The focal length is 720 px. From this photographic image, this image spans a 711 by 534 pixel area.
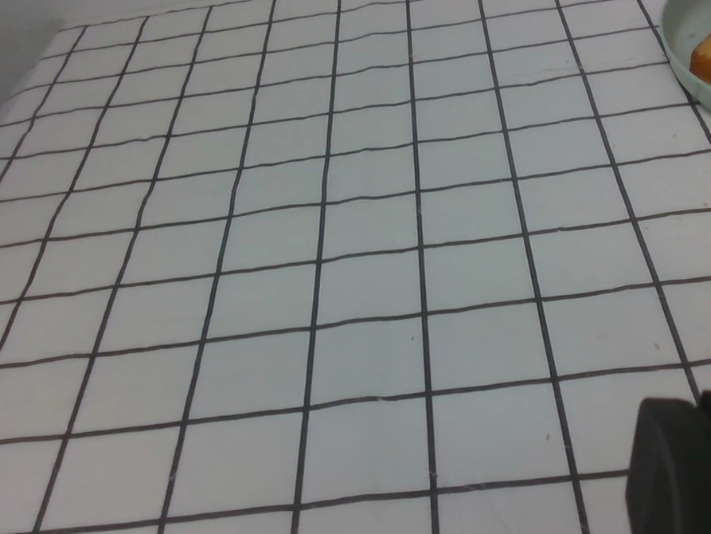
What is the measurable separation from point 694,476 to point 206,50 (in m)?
0.448

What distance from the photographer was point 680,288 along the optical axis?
0.902 ft

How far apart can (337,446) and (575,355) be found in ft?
0.308

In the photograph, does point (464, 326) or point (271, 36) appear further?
point (271, 36)

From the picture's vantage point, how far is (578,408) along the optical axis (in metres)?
0.248

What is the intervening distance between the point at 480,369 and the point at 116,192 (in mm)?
224

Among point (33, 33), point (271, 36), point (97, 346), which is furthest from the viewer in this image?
point (33, 33)

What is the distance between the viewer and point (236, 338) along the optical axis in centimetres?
30.3

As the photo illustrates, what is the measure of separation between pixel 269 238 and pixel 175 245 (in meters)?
0.046

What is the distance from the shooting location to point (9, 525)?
10.37 inches

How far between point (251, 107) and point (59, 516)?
24.6 centimetres

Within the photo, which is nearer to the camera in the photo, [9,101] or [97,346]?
[97,346]

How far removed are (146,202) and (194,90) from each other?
4.01 inches

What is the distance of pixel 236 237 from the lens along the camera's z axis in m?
0.347

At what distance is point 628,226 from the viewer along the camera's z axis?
0.303 metres

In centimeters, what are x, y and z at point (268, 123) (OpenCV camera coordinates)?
(-4.8, -8.0, 40.8)

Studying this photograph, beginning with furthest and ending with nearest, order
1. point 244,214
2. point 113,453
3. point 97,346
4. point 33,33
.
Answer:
point 33,33 → point 244,214 → point 97,346 → point 113,453

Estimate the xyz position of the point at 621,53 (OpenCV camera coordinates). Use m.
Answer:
(0.148, -0.119, 0.392)

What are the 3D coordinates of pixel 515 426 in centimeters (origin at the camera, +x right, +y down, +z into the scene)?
(5.6, 5.6, 24.8)

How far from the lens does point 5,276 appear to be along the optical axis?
359 mm

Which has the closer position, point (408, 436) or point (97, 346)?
point (408, 436)

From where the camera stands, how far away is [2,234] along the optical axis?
383 millimetres

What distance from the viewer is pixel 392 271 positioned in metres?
0.311
